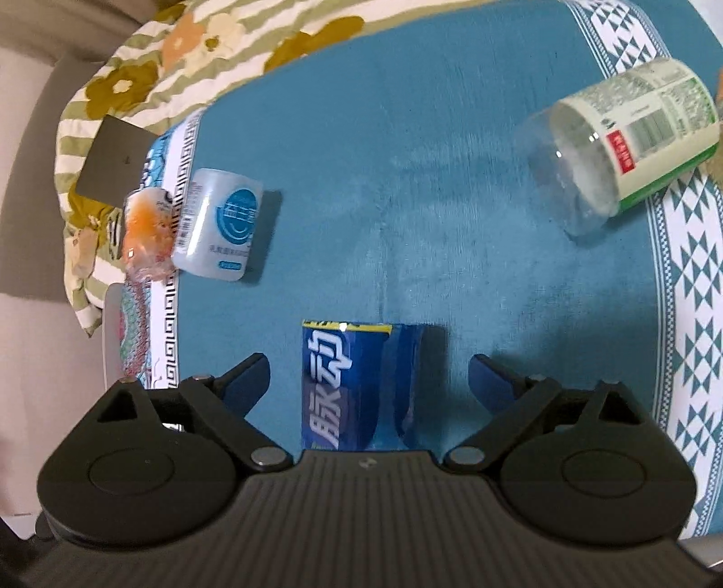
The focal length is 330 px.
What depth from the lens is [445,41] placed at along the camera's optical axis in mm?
207

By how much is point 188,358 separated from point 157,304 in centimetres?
8.7

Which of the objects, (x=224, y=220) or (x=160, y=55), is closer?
(x=224, y=220)

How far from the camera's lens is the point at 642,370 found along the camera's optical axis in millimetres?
134

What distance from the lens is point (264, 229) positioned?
10.22 inches

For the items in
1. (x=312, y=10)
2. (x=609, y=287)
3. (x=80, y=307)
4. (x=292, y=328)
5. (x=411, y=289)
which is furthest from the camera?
(x=80, y=307)

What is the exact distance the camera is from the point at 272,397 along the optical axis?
0.786 ft

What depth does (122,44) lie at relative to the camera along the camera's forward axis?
93.7 cm

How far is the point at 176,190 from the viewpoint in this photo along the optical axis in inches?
13.10

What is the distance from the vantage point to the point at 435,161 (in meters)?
0.202

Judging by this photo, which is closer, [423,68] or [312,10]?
[423,68]

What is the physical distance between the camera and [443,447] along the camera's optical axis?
0.591 feet

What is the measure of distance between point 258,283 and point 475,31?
263 millimetres

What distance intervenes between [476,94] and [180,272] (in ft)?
1.021

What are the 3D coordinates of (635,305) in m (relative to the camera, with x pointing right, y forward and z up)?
(0.146, 0.140, -0.015)

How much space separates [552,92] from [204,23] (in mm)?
1108

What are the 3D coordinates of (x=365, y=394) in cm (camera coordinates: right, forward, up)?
(-0.1, 14.2, -5.1)

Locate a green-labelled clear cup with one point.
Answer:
(628, 145)
